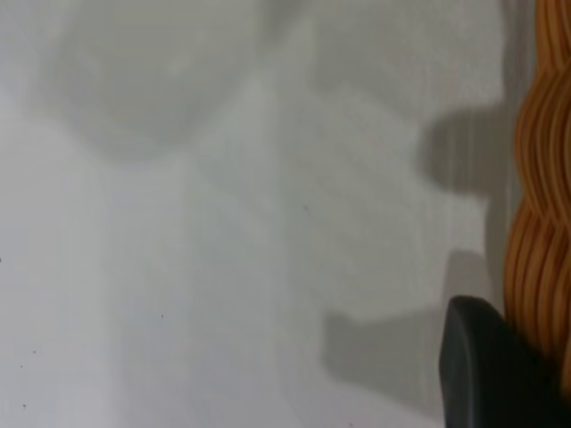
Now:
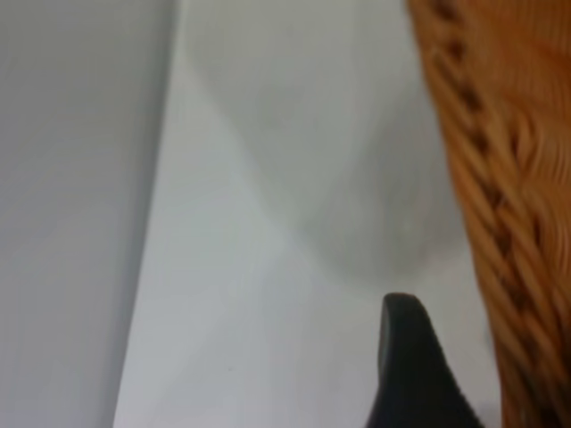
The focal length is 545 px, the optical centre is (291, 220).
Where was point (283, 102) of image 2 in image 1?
out of view
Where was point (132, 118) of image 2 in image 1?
out of view
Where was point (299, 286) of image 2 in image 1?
[61, 137]
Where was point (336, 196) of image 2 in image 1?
[78, 17]
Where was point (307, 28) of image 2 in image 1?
out of view
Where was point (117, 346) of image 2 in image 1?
out of view
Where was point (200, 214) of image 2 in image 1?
out of view
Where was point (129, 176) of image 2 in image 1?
out of view
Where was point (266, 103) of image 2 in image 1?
out of view
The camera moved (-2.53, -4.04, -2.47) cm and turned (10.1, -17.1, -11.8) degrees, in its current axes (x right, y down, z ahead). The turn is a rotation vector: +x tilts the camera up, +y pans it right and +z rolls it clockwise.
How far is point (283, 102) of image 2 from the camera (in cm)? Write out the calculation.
Same point in image 1: out of view, so can't triangulate
Depth ≈ 32.4 cm
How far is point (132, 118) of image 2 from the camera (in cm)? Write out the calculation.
Same point in image 1: out of view, so can't triangulate
Depth ≈ 38.8 cm
